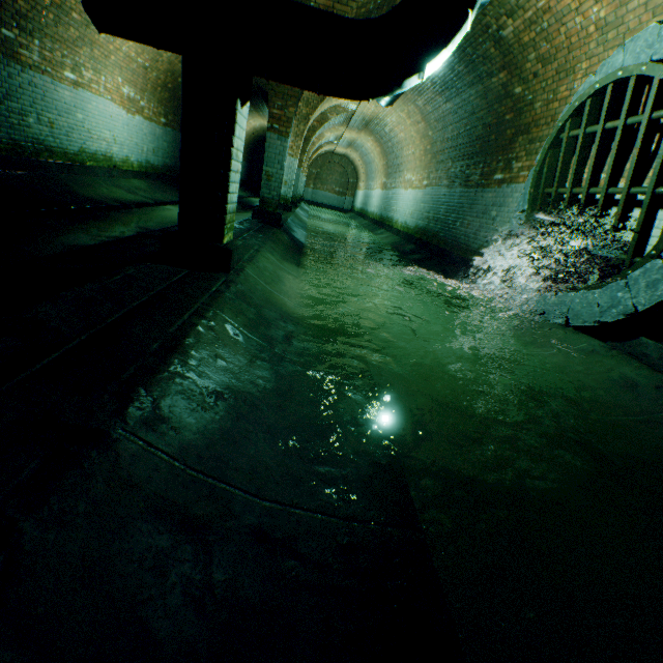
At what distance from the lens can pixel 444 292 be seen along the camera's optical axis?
637 centimetres

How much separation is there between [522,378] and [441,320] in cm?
188

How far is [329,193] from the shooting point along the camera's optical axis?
3088cm

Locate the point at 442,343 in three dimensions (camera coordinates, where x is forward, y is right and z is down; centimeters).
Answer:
(412, 139, 15)

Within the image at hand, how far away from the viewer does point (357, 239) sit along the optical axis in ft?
44.1

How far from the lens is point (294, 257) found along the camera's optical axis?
227 inches

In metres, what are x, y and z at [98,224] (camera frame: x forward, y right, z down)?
(5.91, -4.14, -1.91)

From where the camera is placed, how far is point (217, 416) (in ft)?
5.02

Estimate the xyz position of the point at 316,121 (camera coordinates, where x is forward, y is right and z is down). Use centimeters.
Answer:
(1498, -68, -948)

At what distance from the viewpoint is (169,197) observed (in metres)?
11.1

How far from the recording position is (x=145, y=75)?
10.0 metres

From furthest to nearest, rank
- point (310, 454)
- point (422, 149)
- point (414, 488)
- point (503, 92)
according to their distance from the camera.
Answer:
point (422, 149) → point (503, 92) → point (414, 488) → point (310, 454)

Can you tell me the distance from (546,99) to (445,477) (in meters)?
6.71

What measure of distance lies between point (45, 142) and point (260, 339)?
328 inches

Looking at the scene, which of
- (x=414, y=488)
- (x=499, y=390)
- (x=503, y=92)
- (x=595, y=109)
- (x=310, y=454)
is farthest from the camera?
(x=503, y=92)

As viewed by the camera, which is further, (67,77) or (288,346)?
(67,77)

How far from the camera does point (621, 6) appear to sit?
3986mm

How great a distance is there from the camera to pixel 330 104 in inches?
466

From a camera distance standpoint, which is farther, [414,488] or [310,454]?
[414,488]

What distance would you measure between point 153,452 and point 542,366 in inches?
153

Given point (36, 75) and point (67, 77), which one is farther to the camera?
point (67, 77)

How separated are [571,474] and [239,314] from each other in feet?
8.47

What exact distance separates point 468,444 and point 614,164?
398cm
